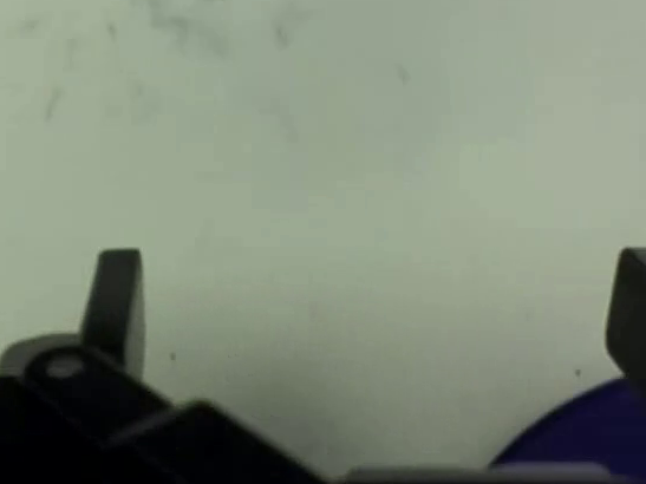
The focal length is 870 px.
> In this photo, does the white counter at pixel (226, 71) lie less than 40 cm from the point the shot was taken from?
yes
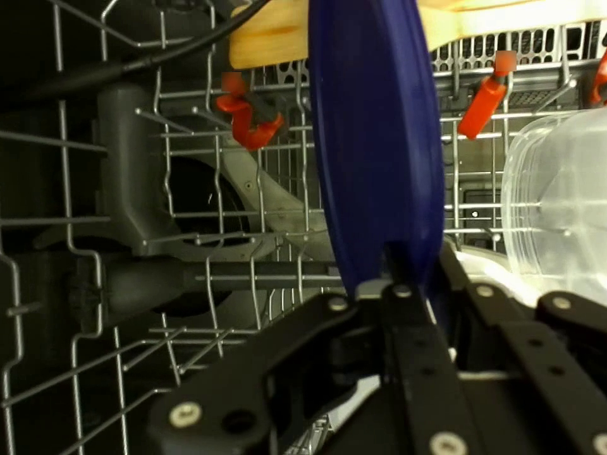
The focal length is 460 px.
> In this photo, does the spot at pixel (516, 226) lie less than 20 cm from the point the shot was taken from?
no
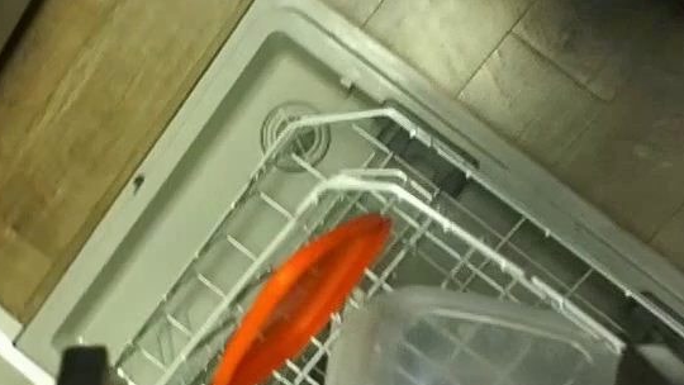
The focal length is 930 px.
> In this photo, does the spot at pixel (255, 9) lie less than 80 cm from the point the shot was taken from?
no
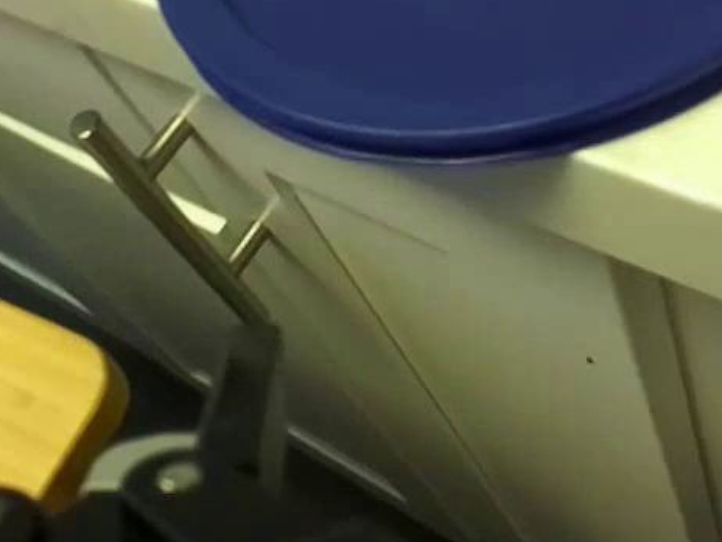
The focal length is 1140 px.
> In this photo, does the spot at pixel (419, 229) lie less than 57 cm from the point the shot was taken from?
yes
